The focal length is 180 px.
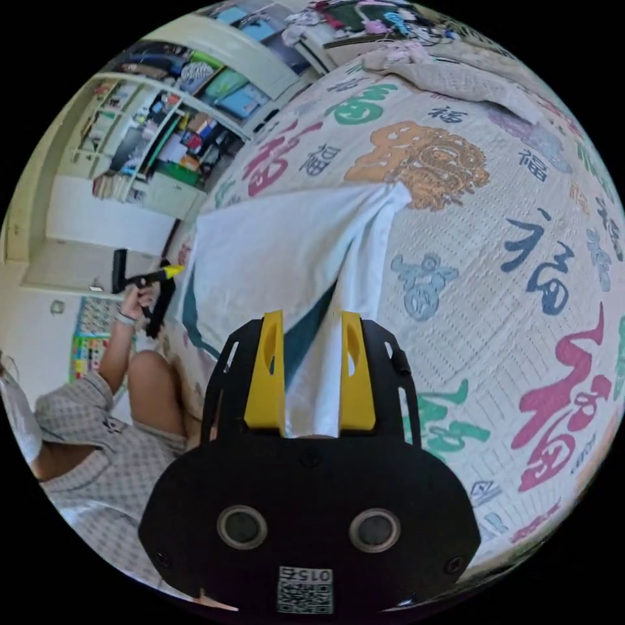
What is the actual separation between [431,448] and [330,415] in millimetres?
128

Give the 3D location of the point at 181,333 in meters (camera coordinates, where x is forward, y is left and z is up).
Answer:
(0.496, 0.424, -0.052)

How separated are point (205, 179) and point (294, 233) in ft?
9.024

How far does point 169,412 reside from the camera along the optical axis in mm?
421

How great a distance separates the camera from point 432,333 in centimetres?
16.3

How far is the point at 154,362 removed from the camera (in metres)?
0.451

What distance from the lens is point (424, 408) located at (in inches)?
6.17

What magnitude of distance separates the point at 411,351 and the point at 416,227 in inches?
5.44

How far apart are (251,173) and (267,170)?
0.072 metres

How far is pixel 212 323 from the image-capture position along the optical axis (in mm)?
370

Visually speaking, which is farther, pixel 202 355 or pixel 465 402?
pixel 202 355

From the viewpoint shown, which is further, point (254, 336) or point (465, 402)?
point (465, 402)

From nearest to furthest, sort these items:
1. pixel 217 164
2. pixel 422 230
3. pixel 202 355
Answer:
pixel 422 230, pixel 202 355, pixel 217 164

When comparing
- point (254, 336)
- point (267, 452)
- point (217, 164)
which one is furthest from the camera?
point (217, 164)

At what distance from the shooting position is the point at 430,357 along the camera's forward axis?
162 mm

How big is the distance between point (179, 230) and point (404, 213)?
10.044 feet

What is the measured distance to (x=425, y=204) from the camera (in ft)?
0.551

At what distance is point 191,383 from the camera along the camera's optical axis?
44.7 cm

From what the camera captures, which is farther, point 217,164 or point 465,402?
point 217,164

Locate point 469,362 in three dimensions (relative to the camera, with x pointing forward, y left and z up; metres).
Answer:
(0.139, -0.156, -0.045)

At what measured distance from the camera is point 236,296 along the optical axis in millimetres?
327

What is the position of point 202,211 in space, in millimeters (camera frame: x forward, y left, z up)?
(518, 395, 376)
